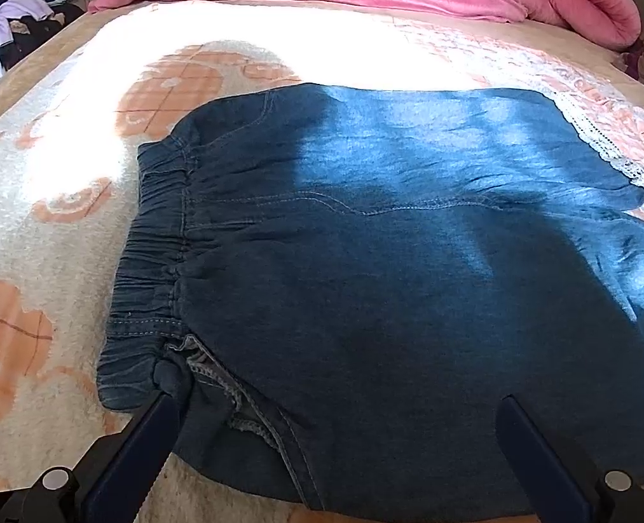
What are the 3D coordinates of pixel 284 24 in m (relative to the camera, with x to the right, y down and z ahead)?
(-0.063, -0.379, 0.537)

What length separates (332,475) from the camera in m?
0.139

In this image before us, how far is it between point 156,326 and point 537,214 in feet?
0.853

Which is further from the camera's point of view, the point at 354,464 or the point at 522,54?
the point at 522,54

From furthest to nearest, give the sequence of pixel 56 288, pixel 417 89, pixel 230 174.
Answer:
1. pixel 417 89
2. pixel 230 174
3. pixel 56 288

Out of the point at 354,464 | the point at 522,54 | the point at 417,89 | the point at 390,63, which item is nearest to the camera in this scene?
the point at 354,464

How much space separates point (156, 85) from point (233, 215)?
0.270 meters

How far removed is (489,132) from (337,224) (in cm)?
21.1

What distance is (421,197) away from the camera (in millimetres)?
255

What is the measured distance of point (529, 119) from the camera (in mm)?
364

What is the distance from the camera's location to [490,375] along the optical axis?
17.5cm

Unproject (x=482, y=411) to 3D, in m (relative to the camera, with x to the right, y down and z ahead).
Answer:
(0.076, 0.070, 0.164)

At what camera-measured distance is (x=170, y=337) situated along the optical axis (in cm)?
16.4

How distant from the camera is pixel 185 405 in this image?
14.6 centimetres

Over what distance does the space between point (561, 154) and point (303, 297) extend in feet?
1.051

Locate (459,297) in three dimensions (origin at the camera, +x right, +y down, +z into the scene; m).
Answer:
(0.075, 0.019, 0.204)

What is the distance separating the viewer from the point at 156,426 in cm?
9.0

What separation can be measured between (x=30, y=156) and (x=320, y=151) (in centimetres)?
29.0

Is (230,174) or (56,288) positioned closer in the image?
(56,288)

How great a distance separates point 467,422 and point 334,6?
785 millimetres

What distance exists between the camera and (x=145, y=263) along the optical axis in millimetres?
190

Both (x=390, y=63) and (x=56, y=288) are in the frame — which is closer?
(x=56, y=288)

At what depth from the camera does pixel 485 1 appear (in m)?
0.735
